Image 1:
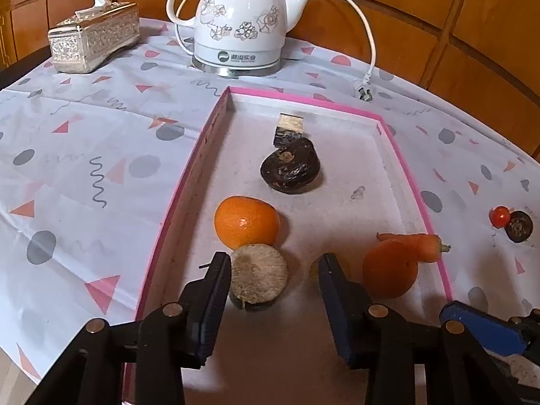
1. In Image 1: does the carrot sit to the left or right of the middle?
Right
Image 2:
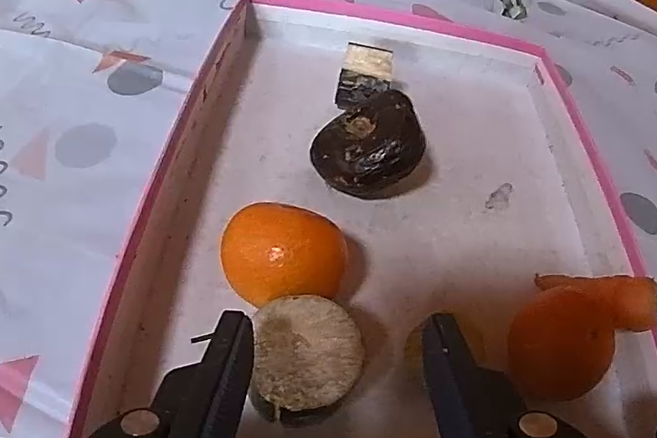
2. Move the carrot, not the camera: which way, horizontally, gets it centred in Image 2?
Left
